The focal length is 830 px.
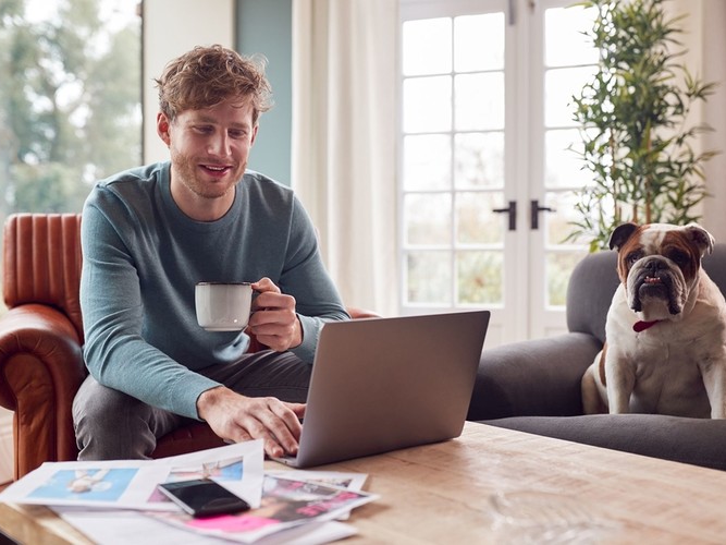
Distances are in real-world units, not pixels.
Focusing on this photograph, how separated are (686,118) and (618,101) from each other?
51 centimetres

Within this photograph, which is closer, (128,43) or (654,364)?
(654,364)

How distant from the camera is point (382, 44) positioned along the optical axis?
4.32 metres

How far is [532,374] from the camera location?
7.14 ft

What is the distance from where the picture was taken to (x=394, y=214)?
14.1 ft

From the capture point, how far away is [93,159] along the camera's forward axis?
4.13m

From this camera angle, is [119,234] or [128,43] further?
[128,43]

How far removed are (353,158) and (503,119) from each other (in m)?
0.80

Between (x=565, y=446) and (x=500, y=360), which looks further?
(x=500, y=360)

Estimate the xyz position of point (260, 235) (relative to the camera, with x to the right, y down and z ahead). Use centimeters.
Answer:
(-25, -9, 206)

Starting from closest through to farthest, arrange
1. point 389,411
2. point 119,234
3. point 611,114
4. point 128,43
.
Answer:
point 389,411
point 119,234
point 611,114
point 128,43

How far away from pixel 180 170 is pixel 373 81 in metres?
2.61

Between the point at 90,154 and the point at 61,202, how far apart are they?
312mm

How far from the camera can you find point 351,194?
4.35 metres

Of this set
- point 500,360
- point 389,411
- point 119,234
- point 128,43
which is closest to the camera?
point 389,411

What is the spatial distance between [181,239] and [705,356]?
1.27 metres

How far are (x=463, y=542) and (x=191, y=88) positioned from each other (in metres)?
1.26

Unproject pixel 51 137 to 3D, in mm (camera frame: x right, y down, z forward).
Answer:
(-1447, -625, 3902)

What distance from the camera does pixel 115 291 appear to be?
171 centimetres

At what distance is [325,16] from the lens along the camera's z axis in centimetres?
449

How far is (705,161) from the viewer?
12.1ft

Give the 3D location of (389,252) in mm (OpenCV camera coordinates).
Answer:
(136, -104, 4303)

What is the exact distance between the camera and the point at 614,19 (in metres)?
3.38
